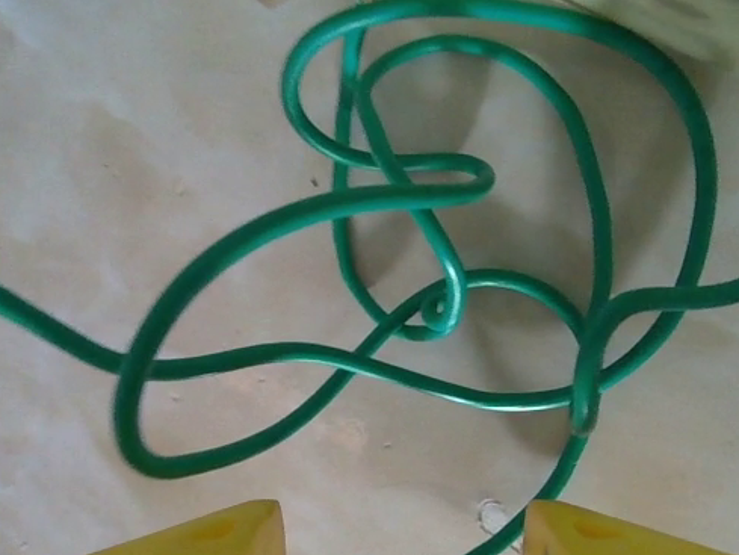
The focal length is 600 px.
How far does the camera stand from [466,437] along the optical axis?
0.107 metres

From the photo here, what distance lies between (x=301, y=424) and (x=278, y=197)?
44mm

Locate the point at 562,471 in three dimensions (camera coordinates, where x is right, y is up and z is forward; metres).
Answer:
(0.034, -0.034, 0.100)

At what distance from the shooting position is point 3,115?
0.140m

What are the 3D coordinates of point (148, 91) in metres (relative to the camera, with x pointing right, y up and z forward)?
(-0.045, 0.038, 0.125)

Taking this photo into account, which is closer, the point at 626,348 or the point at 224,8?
the point at 626,348

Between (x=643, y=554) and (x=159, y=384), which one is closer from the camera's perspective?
(x=643, y=554)

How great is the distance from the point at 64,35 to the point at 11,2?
16 millimetres

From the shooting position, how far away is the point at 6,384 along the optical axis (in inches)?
5.86

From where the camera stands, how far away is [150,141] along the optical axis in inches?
4.95

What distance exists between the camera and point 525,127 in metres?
0.098

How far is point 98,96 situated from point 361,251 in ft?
0.221

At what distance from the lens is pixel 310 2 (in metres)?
0.110

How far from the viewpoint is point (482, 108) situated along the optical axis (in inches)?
3.95

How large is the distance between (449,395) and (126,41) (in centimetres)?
9.6

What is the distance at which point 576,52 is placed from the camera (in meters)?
0.094

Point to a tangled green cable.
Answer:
[446, 271]

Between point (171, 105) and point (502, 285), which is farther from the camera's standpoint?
point (171, 105)
